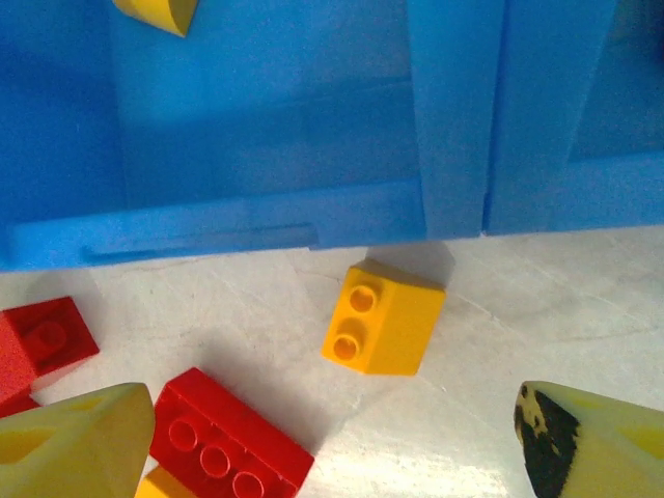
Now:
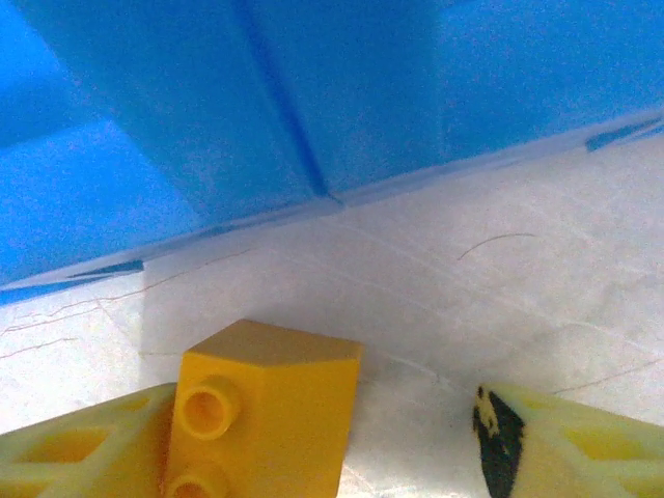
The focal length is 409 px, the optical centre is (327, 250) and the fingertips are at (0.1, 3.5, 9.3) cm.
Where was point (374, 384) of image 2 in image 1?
[449, 315]
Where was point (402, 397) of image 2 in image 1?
[465, 325]
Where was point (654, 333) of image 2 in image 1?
[646, 312]
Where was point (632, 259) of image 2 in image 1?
[642, 260]
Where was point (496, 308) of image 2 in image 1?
[540, 278]
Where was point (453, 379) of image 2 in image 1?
[502, 319]
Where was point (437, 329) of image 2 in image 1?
[497, 285]
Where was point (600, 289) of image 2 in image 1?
[615, 277]
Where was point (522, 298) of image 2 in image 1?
[560, 274]
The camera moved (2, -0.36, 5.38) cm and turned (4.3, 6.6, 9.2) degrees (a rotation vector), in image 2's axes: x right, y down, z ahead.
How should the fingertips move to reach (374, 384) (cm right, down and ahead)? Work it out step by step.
Match in image 1: (449, 315)
Lens distortion: small
Without the rotation = (449, 315) rotated by (-4.3, -6.6, -9.2) degrees = (412, 328)
Shift in y = 328 - 384 = -56 px
Pixels from centre = 328 - 250 = 78 px
Depth = (focal length × move down - pixels from centre × move ahead) / shift = (409 × (-0.36) - 78 × 5.38) / (-56) = (-147.24 - 419.64) / (-56) = -566.88 / (-56) = 10.1 cm
Right of the camera = (x - centre x) × depth / focal length = (374 - 327) × 10.1 / 409 = 1.2 cm
Down from the camera = (y - centre y) × depth / focal length = (384 - 250) × 10.1 / 409 = 3.3 cm
From the fingertips = (right, down, depth) - fingertips = (1.2, 3.3, 10.1) - (0.1, 3.5, 9.3) = (1.1, -0.2, 0.8) cm
Would the fingertips close on that exact spot? maybe
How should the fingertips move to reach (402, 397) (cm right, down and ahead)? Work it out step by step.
Match in image 1: (465, 325)
Lens distortion: small
Without the rotation = (465, 325) rotated by (-4.3, -6.6, -9.2) degrees = (428, 335)
Shift in y = 335 - 397 = -62 px
Pixels from centre = 335 - 250 = 85 px
Depth = (focal length × move down - pixels from centre × move ahead) / shift = (409 × (-0.36) - 85 × 5.38) / (-62) = (-147.24 - 457.3) / (-62) = -604.54 / (-62) = 9.8 cm
Right of the camera = (x - centre x) × depth / focal length = (402 - 327) × 9.8 / 409 = 1.8 cm
Down from the camera = (y - centre y) × depth / focal length = (397 - 250) × 9.8 / 409 = 3.5 cm
From the fingertips = (right, down, depth) - fingertips = (1.8, 3.5, 9.8) - (0.1, 3.5, 9.3) = (1.7, 0.0, 0.5) cm
Would the fingertips close on that exact spot? yes
